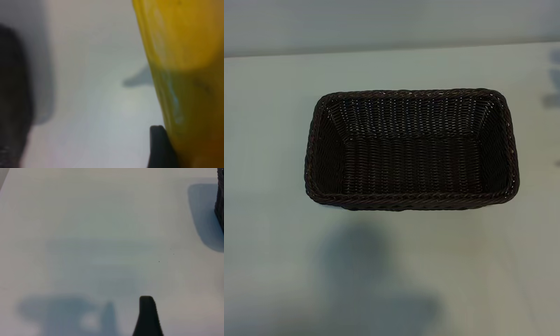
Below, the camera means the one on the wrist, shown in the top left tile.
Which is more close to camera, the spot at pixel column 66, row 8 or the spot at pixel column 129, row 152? The spot at pixel column 66, row 8 is closest.
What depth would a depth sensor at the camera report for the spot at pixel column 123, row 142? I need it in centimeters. Somewhere near 27.5 centimeters.
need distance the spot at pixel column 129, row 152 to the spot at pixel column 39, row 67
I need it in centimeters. approx 18.8 centimeters
